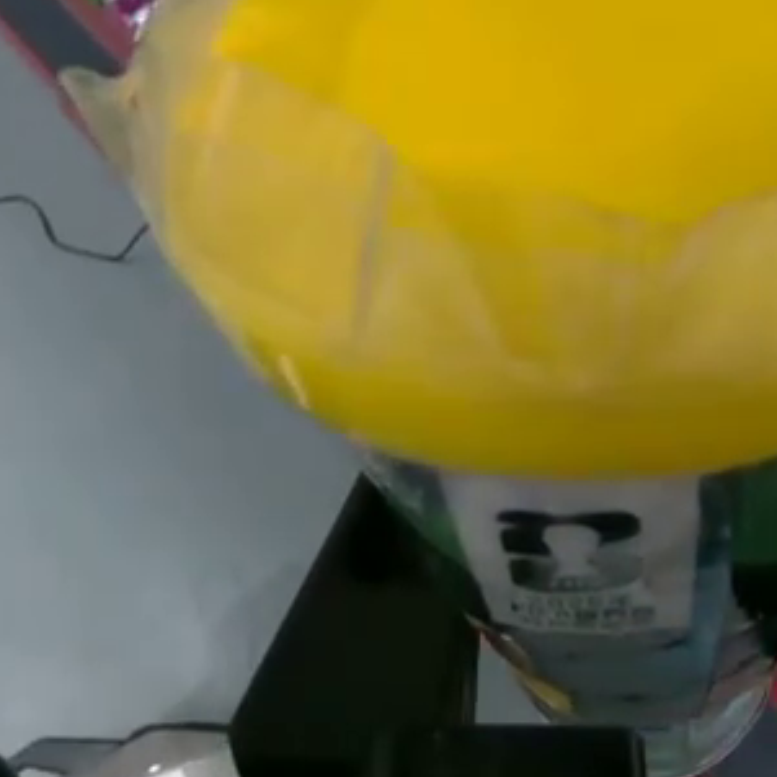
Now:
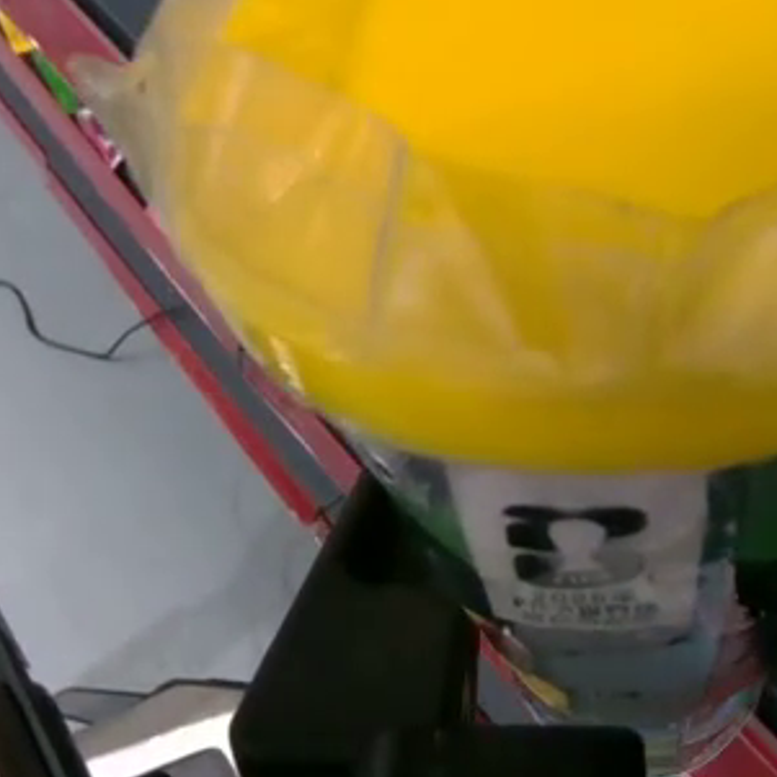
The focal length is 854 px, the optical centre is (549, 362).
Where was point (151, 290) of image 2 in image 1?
hidden
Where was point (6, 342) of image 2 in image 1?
[23, 246]
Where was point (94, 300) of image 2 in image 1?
[104, 208]
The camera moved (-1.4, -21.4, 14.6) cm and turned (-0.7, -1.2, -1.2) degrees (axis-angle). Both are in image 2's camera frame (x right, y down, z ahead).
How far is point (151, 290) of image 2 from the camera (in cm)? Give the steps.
Match in image 1: hidden, so can't triangulate
Estimated depth ~ 132.4 cm
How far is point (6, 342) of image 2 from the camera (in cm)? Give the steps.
Match in image 1: (23, 246)
Lens distortion: small
Without the rotation = (23, 246) rotated by (0.7, 1.2, 1.2) degrees = (49, 226)
Parallax in y = 226 - 342 = -116 px
Pixels from centre = 226 - 362 = -136 px
Depth = (focal length * move down - pixels from centre * move ahead) / parallax = (854 * (-21.4) - (-136) * 14.6) / (-116) = (-18275.6 - (-1985.6)) / (-116) = -16290 / (-116) = 140.4 cm
